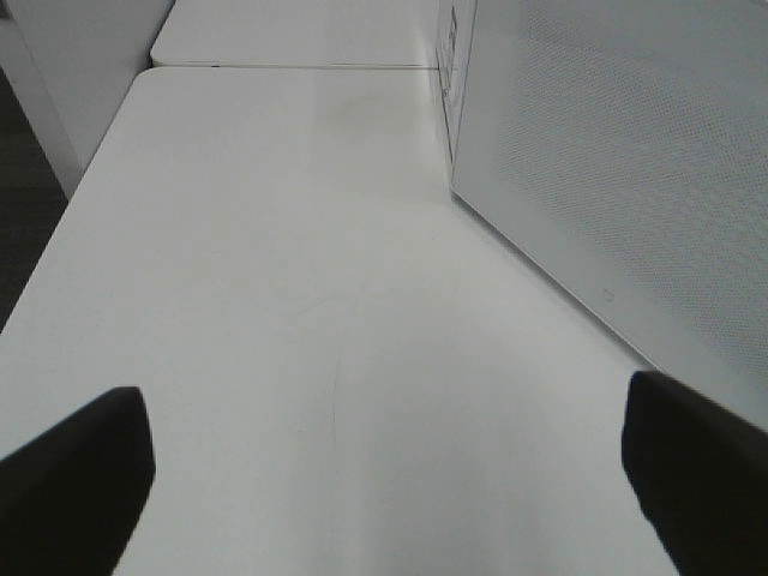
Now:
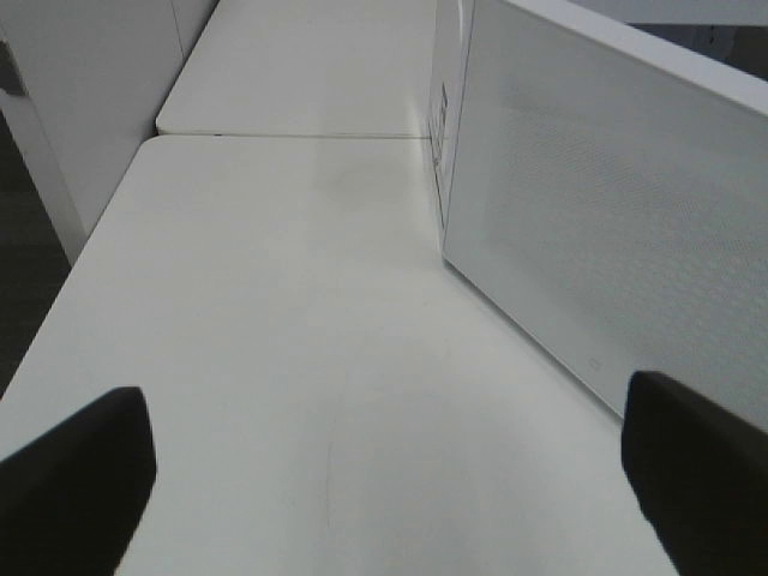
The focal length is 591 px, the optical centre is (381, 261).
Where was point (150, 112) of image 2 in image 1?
[144, 42]
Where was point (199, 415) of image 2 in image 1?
[204, 350]
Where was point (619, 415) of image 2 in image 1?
[633, 348]
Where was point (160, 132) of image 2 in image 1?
[155, 64]
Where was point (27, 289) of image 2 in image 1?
[30, 233]
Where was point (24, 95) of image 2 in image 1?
[8, 18]
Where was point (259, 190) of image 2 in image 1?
[260, 123]
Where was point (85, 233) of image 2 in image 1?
[81, 167]
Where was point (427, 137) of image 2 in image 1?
[435, 68]
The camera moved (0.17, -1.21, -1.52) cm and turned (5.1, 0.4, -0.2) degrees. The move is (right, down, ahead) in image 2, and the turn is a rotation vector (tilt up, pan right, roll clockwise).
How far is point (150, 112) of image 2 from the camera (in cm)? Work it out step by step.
Match in image 1: (144, 42)
Lens distortion: small
Corrected for the turn = (144, 42) rotated by (-5.1, -0.4, 0.2) degrees = (147, 99)
Parallax in y = 99 - 112 = -13 px
Pixels from centre = 99 - 261 = -162 px
Depth = (focal length * move down - pixels from centre * move ahead) / parallax = (591 * (-1.21) - (-162) * (-1.52)) / (-13) = (-715.11 - 246.24) / (-13) = -961.35 / (-13) = 74.0 cm
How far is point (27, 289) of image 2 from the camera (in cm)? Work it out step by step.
Match in image 1: (30, 233)
Lens distortion: small
Corrected for the turn = (30, 233) rotated by (-5.1, -0.4, 0.2) degrees = (25, 284)
Parallax in y = 284 - 289 = -5 px, too small to triangulate
Estimated depth ≈ 158.2 cm
